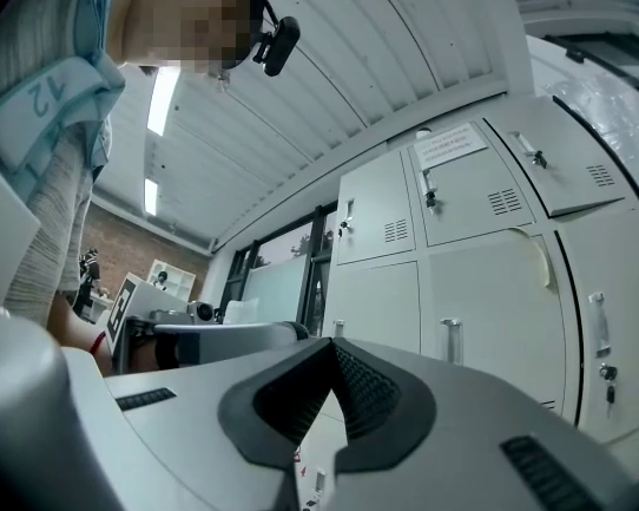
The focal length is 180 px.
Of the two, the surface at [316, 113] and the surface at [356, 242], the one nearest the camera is the surface at [356, 242].
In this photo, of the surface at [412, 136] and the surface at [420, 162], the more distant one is the surface at [412, 136].
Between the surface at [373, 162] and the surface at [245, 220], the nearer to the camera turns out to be the surface at [373, 162].
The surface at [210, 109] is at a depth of 53 in.
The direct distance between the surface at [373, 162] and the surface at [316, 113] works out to 46 in.
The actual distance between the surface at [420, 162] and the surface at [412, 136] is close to 42 in.
